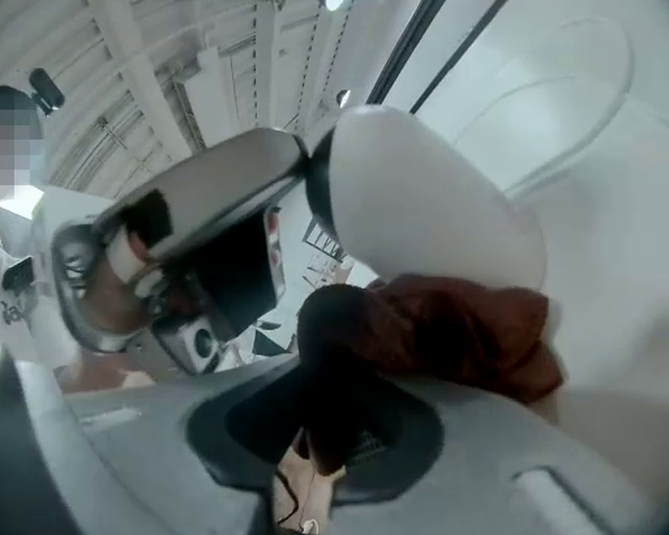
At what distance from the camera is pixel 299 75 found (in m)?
3.194

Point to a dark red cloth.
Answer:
[475, 333]

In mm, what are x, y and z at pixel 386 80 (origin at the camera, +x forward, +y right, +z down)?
(697, 264, -880)

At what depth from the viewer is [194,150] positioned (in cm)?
216.5

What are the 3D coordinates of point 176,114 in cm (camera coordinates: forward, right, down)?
(148.7, -181.1, -177.3)

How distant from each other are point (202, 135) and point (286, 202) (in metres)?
2.928

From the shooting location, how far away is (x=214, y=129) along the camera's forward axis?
193.5cm

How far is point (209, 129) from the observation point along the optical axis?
185.7 cm

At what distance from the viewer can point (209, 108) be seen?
5.306 ft

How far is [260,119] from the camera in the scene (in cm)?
310.2

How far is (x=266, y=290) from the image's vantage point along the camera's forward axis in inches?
5.10

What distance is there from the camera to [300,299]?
14.907 ft
